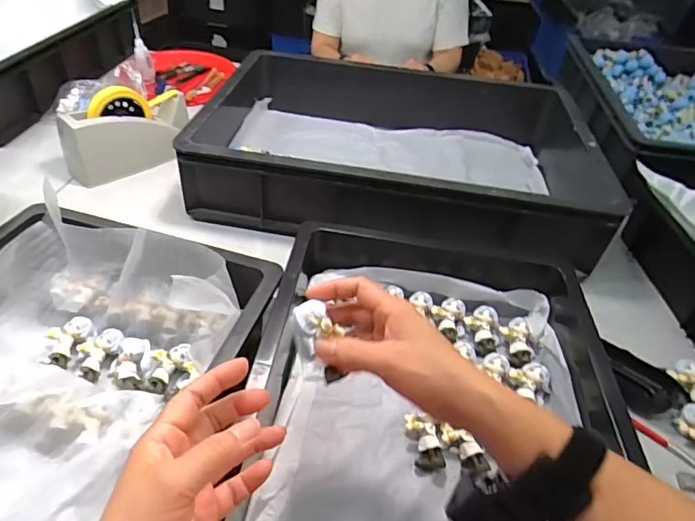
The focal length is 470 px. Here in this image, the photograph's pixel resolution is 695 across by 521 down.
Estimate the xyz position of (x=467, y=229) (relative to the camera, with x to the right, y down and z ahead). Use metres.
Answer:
(0.154, -0.041, 0.617)

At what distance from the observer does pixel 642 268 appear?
0.64 m

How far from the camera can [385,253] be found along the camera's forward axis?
0.60 m

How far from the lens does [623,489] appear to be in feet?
0.93

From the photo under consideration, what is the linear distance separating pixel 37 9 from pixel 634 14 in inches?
64.97

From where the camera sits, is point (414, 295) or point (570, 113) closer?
point (414, 295)

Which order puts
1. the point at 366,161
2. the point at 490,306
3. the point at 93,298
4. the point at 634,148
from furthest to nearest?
the point at 366,161 → the point at 634,148 → the point at 490,306 → the point at 93,298

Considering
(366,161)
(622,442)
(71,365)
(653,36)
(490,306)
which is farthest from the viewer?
(653,36)

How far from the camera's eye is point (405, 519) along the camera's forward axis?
39.1 centimetres

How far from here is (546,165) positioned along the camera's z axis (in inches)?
31.96

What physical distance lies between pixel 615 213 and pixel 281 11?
5.745 feet

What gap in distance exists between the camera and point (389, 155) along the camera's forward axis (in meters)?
0.82

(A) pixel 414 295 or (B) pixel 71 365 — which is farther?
(A) pixel 414 295

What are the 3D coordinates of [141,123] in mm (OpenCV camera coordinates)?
(-306, -204, 678)

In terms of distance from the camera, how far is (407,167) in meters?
0.80

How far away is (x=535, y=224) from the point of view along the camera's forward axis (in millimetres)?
587

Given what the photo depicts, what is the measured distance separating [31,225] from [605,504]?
1.827 feet

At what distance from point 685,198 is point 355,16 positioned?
817 mm

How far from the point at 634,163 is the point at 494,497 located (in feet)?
1.72

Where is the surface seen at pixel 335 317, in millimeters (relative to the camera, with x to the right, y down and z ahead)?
(-10, 46, 374)

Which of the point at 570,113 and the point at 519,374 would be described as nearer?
the point at 519,374

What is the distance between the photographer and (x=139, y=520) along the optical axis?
206 millimetres

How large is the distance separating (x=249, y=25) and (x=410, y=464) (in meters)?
2.00
